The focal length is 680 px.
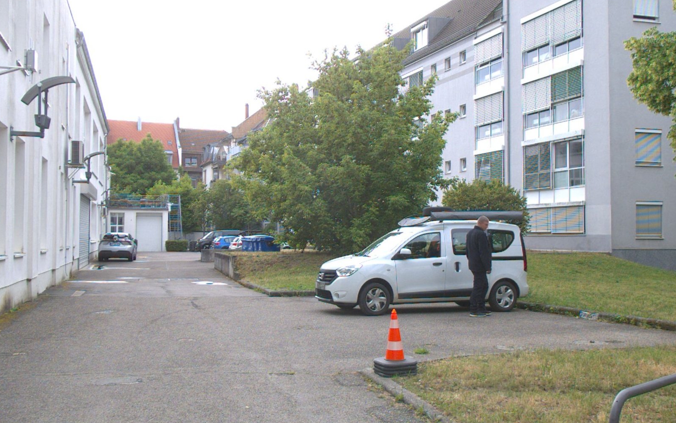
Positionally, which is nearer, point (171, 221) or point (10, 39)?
point (10, 39)

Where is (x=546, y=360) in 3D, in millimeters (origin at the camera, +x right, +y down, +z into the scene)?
(2207, 1505, 7278)

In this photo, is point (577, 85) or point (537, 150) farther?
point (537, 150)

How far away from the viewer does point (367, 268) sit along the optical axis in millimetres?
12838

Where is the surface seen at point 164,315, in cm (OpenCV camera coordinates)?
(-335, 191, 1303)

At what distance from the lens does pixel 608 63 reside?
30.4 m

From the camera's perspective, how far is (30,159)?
14.7m

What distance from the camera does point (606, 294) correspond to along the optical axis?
682 inches

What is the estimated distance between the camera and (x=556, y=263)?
25.6m

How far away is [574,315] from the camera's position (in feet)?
42.7

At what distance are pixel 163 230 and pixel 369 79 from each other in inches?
1745

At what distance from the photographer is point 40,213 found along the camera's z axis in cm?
1567

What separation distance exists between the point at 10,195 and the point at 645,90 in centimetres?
1409

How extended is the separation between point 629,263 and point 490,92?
1393 centimetres

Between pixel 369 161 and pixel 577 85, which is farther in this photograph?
pixel 577 85

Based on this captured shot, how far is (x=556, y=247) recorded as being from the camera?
33279 mm

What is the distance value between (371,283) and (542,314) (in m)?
3.55

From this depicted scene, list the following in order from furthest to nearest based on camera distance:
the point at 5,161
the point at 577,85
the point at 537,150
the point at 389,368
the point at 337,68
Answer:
the point at 537,150 > the point at 577,85 > the point at 337,68 > the point at 5,161 > the point at 389,368

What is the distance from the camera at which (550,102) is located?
33769 mm

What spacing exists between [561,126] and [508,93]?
4.48 metres

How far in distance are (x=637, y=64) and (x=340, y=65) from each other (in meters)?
14.6

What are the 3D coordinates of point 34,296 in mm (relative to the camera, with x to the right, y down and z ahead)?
(-6741, 1802, 14960)

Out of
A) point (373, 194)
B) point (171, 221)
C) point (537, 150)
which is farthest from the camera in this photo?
point (171, 221)
